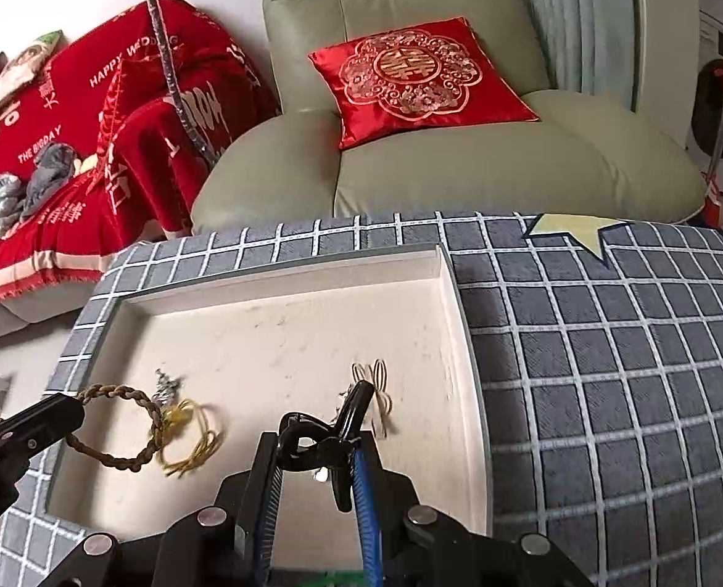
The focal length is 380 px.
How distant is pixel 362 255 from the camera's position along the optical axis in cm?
28.1

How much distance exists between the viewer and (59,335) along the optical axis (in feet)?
3.847

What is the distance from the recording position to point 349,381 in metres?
0.243

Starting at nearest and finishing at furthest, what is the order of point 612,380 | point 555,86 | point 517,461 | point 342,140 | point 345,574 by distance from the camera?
point 345,574 → point 517,461 → point 612,380 → point 342,140 → point 555,86

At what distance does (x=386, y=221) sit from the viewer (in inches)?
14.05

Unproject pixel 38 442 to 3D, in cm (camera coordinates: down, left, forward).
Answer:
(6.5, 15.2, 12.0)

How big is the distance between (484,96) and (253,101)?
84.0 cm

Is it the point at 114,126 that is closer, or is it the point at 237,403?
the point at 237,403

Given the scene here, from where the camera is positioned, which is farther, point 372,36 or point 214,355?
point 372,36

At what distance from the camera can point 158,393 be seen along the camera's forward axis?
0.834 ft

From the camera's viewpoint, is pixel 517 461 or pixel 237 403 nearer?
pixel 517 461

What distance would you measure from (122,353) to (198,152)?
1.933ft

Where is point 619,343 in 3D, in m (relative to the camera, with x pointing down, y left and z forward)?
(0.028, -0.192, 0.232)

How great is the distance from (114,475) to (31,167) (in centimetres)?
166.6

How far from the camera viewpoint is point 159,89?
0.799 m

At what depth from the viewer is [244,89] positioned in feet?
3.713

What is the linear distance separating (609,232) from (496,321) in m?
0.175

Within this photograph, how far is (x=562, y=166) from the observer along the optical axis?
0.546 meters

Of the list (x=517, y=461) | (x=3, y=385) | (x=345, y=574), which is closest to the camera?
(x=345, y=574)

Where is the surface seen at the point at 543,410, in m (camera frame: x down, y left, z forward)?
(0.068, -0.116, 0.211)

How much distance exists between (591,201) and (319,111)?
0.681 metres

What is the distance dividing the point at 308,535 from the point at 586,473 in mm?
168

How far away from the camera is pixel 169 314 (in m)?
0.316
